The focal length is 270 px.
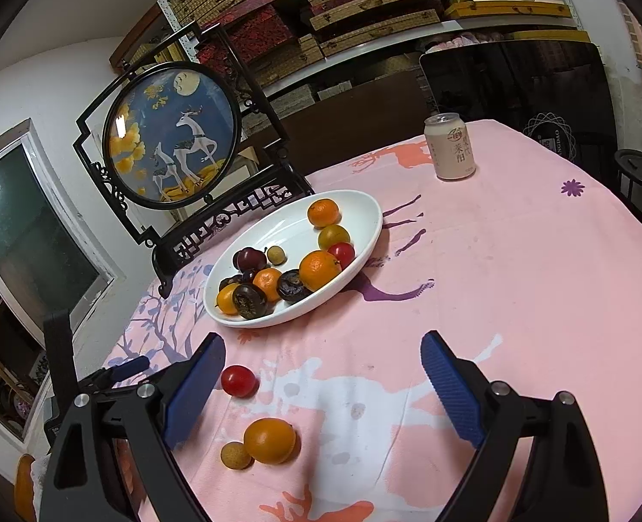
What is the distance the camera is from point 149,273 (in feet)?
4.126

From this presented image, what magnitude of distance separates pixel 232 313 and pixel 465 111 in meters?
1.063

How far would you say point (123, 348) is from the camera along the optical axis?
0.414 meters

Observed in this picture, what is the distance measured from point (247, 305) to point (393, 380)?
16.3 cm

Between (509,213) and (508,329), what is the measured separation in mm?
147

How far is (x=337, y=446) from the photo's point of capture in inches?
5.91

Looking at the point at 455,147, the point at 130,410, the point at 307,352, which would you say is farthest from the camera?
the point at 455,147

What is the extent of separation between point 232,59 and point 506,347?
57.6 centimetres

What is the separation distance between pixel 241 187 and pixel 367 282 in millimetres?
359

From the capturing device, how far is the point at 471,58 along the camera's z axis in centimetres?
165.7

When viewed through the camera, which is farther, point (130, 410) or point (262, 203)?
point (262, 203)

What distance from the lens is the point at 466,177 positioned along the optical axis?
327mm

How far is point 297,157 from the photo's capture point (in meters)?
1.169

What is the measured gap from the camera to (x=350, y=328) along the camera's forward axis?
229mm

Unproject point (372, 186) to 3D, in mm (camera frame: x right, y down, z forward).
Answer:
(88, -127, 433)

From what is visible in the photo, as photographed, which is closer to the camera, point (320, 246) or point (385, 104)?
point (320, 246)

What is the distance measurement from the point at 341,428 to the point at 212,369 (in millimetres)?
113

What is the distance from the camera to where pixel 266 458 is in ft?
0.466

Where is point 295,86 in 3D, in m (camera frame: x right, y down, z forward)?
(-0.120, -0.806, 1.030)

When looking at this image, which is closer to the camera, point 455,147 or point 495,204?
point 495,204

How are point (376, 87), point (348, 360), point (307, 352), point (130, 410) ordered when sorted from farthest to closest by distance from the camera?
point (376, 87) > point (307, 352) > point (348, 360) > point (130, 410)

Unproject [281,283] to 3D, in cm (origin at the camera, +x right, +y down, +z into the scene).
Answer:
(-4.1, 2.4, 27.5)

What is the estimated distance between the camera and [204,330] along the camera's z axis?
0.318m
